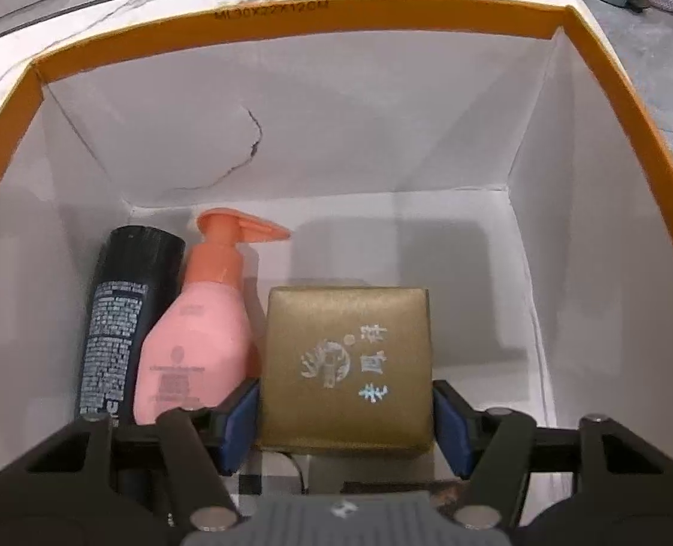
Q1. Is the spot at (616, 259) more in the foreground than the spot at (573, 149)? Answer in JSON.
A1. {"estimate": true}

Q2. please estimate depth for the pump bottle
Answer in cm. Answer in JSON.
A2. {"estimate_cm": 15.8}

